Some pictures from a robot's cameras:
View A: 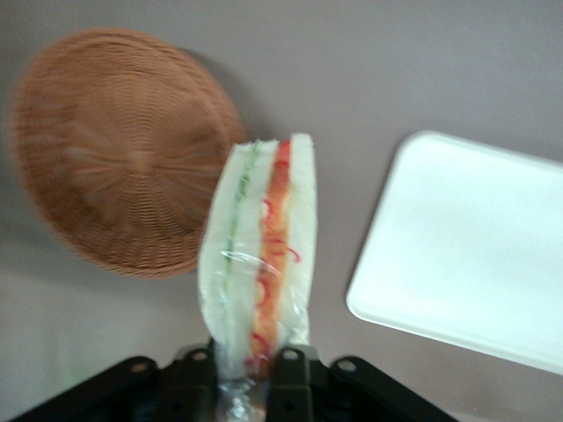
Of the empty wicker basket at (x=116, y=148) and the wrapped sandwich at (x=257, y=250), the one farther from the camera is the empty wicker basket.
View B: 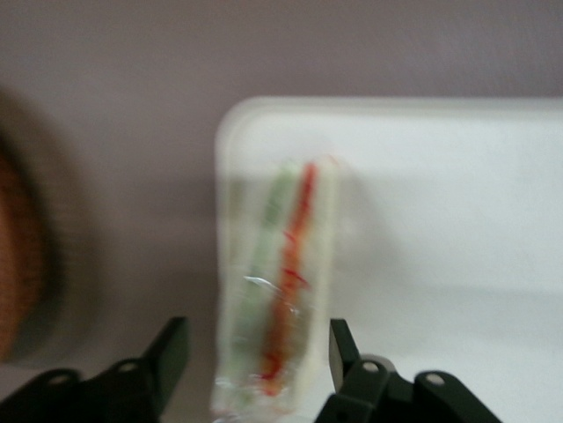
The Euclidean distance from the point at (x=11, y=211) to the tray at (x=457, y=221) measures three hundred twenty-five millimetres.
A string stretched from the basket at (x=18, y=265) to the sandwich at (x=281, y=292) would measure two hundred thirteen millimetres.
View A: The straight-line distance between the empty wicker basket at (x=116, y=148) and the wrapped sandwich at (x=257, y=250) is three hundred eighty-two millimetres.
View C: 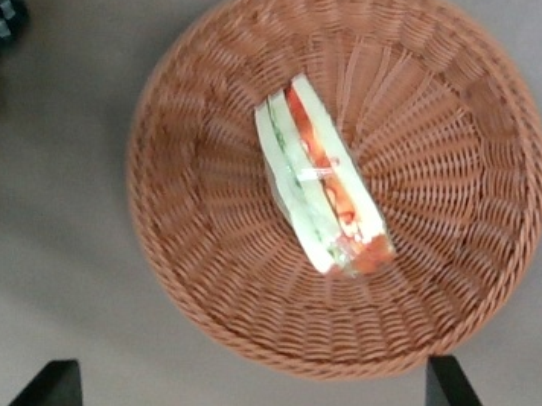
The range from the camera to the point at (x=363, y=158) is four hundred forty-two millimetres.
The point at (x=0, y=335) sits five hundred sixty-three millimetres from the camera.
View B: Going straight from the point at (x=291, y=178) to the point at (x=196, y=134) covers eighty-one millimetres.
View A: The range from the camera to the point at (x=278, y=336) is one hundred twenty-six millimetres.
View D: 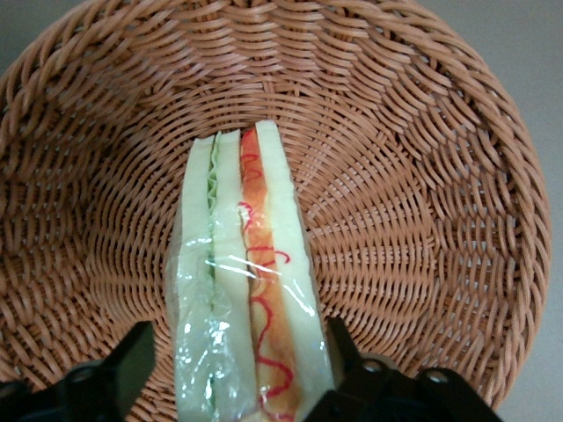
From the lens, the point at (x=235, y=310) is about one hundred thirty-one millimetres away.
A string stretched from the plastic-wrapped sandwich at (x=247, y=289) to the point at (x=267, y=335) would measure nineteen millimetres.
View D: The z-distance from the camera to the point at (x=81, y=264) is two hundred seven millimetres.
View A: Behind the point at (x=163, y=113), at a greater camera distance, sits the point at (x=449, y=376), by ninety millimetres.
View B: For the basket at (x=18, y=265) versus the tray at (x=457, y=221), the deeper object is the basket.
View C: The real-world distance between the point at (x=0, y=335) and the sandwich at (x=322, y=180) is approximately three hundred fifty-nine millimetres.
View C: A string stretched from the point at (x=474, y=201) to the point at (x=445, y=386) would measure three hundred thirty millimetres.
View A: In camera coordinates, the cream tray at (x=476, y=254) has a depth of four hundred thirty-four millimetres.
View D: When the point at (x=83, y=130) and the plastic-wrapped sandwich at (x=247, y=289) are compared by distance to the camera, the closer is the plastic-wrapped sandwich at (x=247, y=289).
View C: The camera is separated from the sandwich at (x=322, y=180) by three hundred seventy-three millimetres.
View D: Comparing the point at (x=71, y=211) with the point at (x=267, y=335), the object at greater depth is the point at (x=71, y=211).
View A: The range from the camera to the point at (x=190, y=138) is four hundred twenty-one millimetres.
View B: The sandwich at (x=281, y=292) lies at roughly two hundred sixteen millimetres from the camera.
